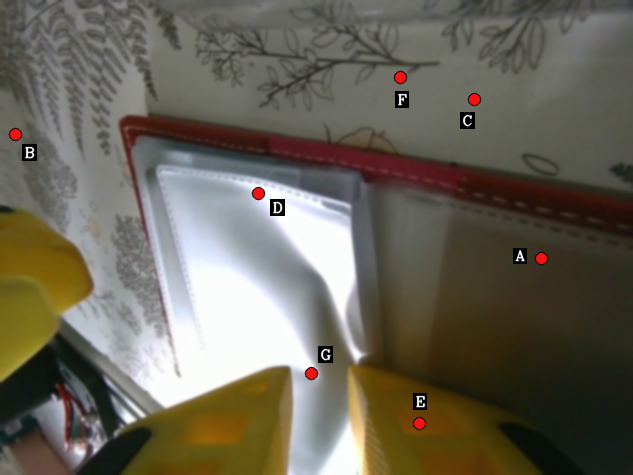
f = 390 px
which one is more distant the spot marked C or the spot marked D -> spot marked D
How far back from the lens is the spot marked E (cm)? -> 6.7
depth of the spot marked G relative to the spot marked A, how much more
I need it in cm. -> 4.2
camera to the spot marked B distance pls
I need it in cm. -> 19.7
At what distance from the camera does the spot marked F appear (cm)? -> 6.4
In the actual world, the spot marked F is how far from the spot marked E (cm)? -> 6.0
